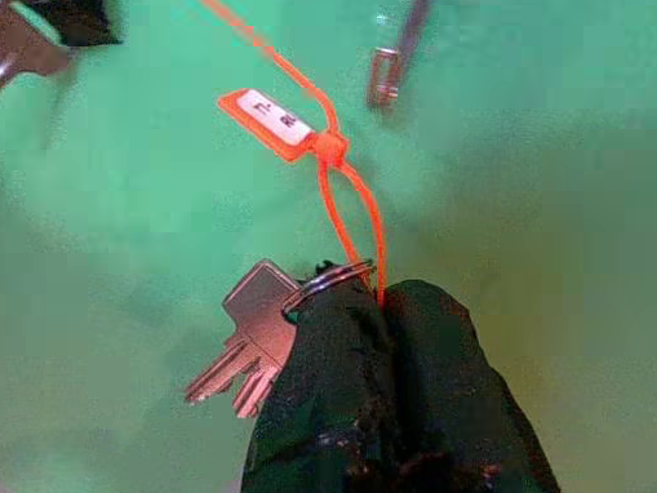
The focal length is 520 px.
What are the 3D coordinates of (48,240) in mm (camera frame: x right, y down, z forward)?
(-94, -2, 176)

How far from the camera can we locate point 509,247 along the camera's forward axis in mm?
103

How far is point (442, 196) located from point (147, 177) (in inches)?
3.29

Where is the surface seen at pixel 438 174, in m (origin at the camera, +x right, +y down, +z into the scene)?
(0.022, -0.015, 0.106)

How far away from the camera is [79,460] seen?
219 millimetres

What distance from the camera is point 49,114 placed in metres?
0.15

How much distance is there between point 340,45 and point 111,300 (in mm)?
114

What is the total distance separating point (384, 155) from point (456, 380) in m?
0.06

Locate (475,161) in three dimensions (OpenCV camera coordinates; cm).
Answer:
(2.9, -1.7, 10.2)

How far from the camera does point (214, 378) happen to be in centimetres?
13.7

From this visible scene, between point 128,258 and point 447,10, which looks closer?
point 447,10

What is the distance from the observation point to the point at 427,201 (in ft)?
0.35

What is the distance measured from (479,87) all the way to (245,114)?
1.90 inches

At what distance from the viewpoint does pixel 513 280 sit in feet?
0.34

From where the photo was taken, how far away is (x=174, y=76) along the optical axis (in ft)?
0.42

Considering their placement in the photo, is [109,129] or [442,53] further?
[109,129]

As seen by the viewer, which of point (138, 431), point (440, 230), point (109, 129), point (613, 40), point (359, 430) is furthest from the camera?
point (138, 431)

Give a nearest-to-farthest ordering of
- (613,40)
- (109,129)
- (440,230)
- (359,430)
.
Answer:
(359,430) → (613,40) → (440,230) → (109,129)

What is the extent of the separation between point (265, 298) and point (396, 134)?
4.8cm

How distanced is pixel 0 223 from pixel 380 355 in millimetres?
169

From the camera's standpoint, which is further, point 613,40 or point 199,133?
point 199,133

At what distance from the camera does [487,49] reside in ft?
0.31

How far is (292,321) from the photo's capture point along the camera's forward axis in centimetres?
11.2
